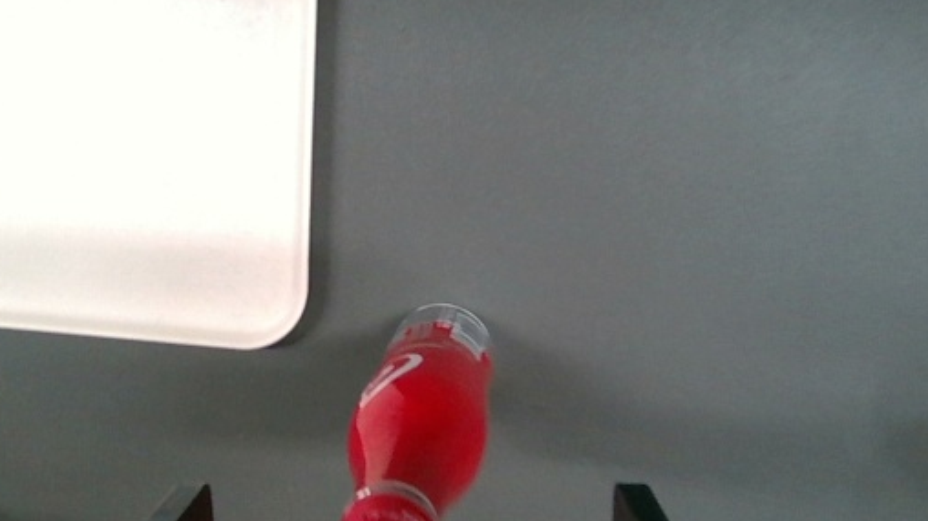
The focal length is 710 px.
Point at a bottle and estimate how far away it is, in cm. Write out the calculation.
Position in the image: (417, 439)
Edge pixels: (349, 434), (475, 476)
Apparent size = sqrt((475 - 349)**2 + (476 - 434)**2) = 133 px
True size ~ 4.7 cm
Distance = focal length * true size / apparent size = 710 * 4.7 / 133 = 25.1 cm
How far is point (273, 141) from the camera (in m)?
0.350
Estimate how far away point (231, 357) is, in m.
0.371
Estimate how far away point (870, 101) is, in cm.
33.4
